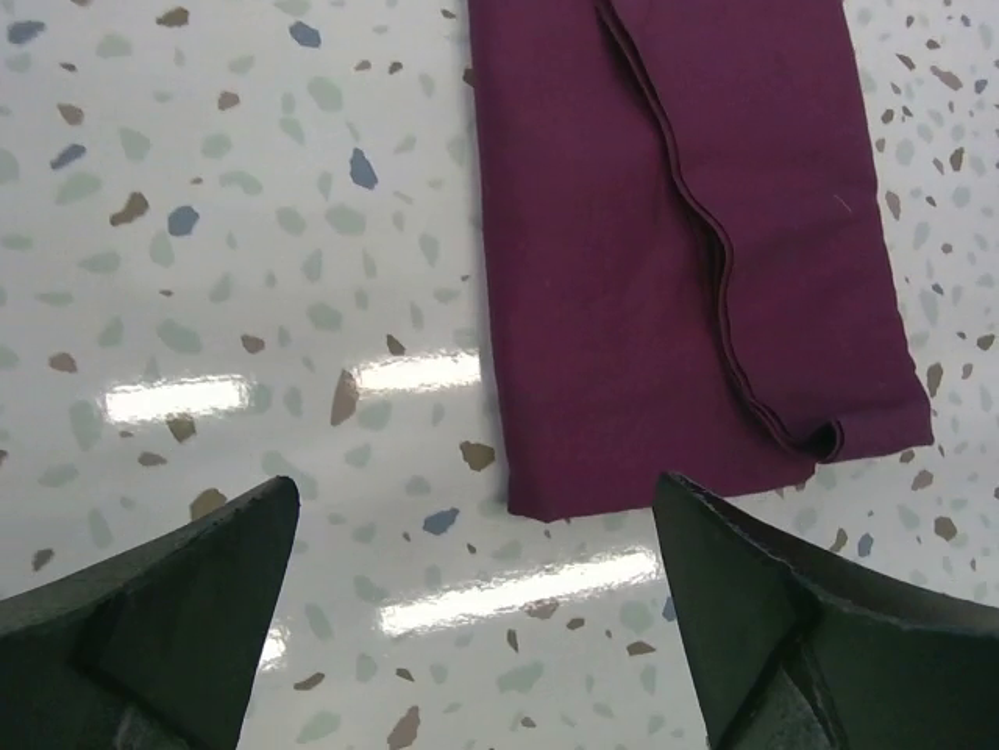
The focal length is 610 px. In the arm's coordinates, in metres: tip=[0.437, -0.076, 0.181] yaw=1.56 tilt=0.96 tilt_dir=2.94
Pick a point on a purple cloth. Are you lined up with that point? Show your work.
Purple cloth: pixel (695, 321)
Where the gripper would land, going straight down: (399, 456)
Error right in the picture ≈ 0.158 m
Error up in the picture ≈ 0.074 m
Picture right, in the arm's axes = (cos(yaw), sin(yaw)) = (cos(1.56), sin(1.56)) = (0.011, 1.000)
Picture up, in the arm's axes = (-sin(yaw), cos(yaw)) = (-1.000, 0.011)
Move = error right × picture right + error up × picture up = 0.158 × (0.011, 1.000) + 0.074 × (-1.000, 0.011) = (-0.072, 0.159) m
Goal = tip + move = (0.437, -0.076) + (-0.072, 0.159) = (0.365, 0.083) m
Length of the move = √((-0.072)² + 0.159²) = 0.175 m
Lined up (within 0.02 m)? 0.175 ≥ 0.02, so no
